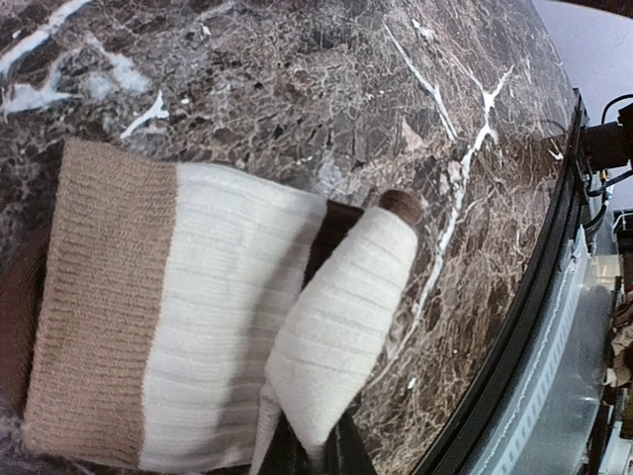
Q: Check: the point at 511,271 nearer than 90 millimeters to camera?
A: No.
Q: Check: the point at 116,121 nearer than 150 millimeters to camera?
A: Yes.
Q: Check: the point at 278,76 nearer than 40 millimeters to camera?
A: No.
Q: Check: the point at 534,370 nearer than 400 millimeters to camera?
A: Yes.
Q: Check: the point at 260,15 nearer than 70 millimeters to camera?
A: No.
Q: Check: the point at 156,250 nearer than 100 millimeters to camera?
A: Yes.
